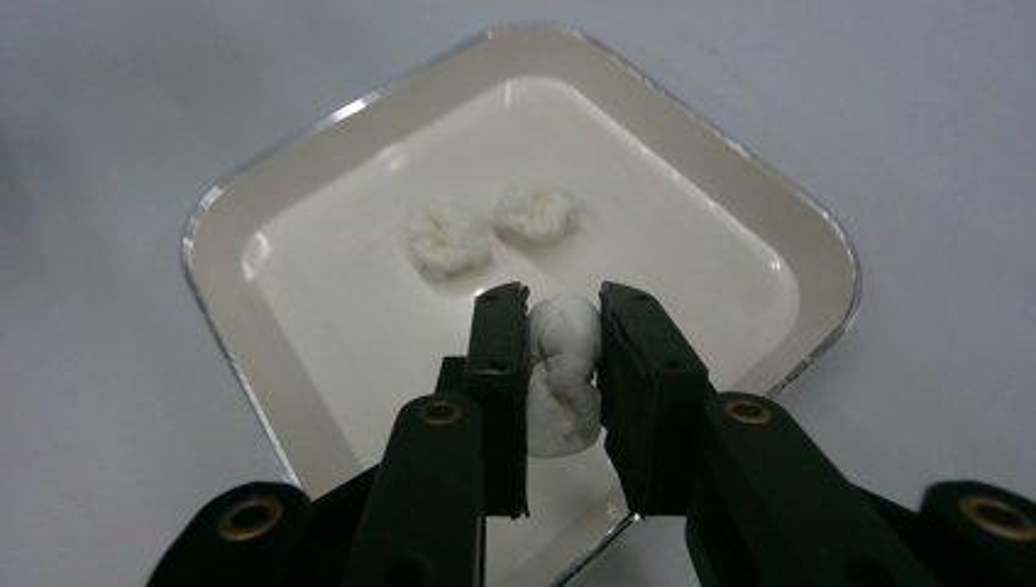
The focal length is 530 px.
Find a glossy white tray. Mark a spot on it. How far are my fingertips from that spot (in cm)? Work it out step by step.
Where the fingertips would meet: at (559, 324), depth ≈ 11.2 cm
Glossy white tray: at (526, 108), depth ≈ 19.4 cm
Forward = object depth - fingertip depth = 19.4 - 11.2 = 8.2 cm
Right of the fingertips ≈ -0.5 cm
Down from the fingertips ≈ -7.4 cm
Straight-line distance = sqrt(forward^2 + right^2 + down^2) = sqrt(8.2^2 + (-0.5)^2 + (-7.4)^2) = 11.1 cm
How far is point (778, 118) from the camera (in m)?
0.18
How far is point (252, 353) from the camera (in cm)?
14.8
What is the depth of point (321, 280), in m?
0.16
